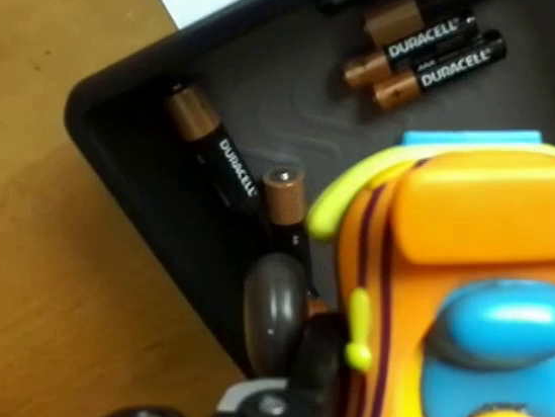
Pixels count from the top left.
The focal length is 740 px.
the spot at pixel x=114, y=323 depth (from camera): 0.304 metres.
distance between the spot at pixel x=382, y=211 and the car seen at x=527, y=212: 0.027 metres.
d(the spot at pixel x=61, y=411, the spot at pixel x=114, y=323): 0.058 metres.
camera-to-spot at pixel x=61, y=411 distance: 0.330 metres.
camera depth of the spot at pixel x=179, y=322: 0.302 metres.
